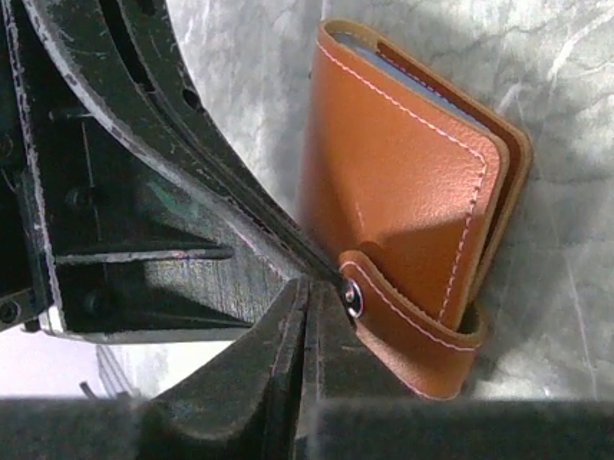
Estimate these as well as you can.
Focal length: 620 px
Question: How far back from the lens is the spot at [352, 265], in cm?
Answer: Its depth is about 15.0 cm.

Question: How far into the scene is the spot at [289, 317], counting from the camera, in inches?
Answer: Maybe 4.6 in.

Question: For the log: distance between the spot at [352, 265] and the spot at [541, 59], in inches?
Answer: The distance is about 2.5 in.

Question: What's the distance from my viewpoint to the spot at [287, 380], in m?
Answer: The camera is 0.088 m from the spot at [287, 380].

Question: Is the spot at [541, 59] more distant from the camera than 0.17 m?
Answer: No.

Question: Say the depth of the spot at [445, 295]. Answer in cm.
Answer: Looks like 13.1 cm.

